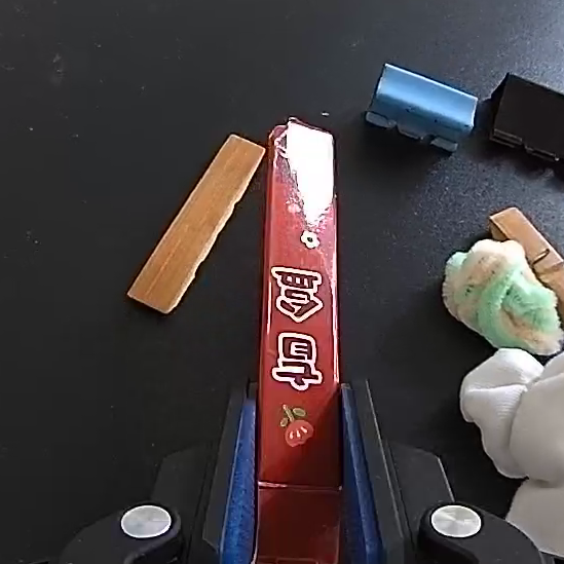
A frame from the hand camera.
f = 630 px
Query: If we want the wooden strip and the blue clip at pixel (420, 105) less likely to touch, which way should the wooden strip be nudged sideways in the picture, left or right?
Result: Left
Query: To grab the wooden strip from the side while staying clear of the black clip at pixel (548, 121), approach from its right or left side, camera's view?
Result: Left
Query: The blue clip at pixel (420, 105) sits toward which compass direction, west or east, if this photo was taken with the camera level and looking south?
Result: West
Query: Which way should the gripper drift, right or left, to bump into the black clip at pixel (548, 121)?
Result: Right
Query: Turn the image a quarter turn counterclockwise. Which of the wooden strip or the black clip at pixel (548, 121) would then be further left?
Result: The black clip
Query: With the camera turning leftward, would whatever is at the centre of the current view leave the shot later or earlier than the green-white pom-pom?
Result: Later
